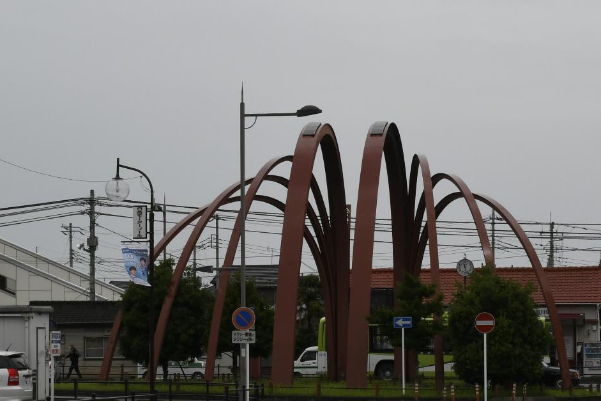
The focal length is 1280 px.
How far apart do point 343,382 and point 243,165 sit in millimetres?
20536

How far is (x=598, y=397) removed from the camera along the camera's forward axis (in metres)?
46.7

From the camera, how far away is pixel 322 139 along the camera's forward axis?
55152mm

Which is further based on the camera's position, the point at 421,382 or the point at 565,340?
the point at 565,340

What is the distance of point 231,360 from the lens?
7453cm

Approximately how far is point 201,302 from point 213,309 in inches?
101

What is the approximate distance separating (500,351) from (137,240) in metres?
16.0

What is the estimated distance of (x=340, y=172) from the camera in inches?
2344

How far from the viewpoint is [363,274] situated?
51.8 metres

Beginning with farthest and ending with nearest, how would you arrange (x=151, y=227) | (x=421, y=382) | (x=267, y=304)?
1. (x=267, y=304)
2. (x=421, y=382)
3. (x=151, y=227)

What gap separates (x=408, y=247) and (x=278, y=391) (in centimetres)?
1331

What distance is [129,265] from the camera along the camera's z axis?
161 ft

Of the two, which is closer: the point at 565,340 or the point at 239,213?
the point at 239,213

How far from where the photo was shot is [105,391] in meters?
49.7

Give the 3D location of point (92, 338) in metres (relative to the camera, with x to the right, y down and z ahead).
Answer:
(-12.09, 8.02, 75.87)

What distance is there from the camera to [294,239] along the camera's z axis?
169 ft

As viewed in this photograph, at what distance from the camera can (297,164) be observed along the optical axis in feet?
172

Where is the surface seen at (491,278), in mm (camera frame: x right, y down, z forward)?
(7298, 2983, 48493)

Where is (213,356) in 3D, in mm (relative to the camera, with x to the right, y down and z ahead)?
(-3610, 6524, 53949)

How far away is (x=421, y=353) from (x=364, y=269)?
1372 centimetres

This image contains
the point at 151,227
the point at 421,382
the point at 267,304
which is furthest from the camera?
the point at 267,304

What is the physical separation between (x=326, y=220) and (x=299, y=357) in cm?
1087

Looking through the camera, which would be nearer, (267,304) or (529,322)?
(529,322)
